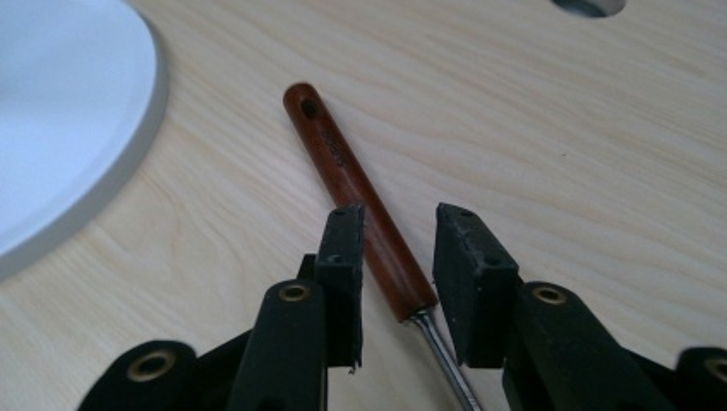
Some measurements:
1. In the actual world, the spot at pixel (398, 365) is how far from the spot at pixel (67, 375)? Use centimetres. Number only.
12.7
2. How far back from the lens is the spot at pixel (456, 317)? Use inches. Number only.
3.4
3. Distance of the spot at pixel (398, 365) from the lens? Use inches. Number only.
5.5
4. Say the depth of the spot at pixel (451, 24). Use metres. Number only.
0.224
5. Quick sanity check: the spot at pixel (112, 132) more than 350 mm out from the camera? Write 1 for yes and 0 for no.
0
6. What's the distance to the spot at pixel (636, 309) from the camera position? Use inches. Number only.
5.8
